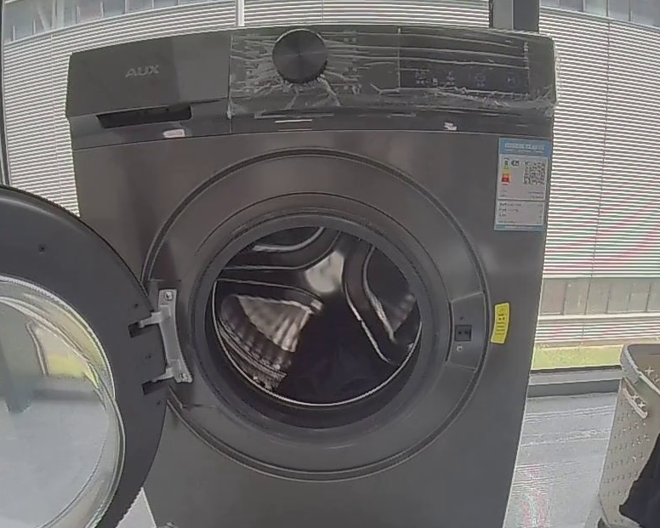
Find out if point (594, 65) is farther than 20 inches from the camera Yes
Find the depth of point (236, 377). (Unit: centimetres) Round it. The depth of point (236, 377) is 61 centimetres.
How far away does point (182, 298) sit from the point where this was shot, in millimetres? Point (182, 298) lies at roughly 561 millimetres from the camera.
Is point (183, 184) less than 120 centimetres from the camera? Yes
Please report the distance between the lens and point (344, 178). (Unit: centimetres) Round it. Along the camera's viewing axis, point (344, 178) is 51 centimetres out.
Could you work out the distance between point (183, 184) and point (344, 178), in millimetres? The vector from point (183, 184) to point (344, 178) has a length of 190 millimetres.
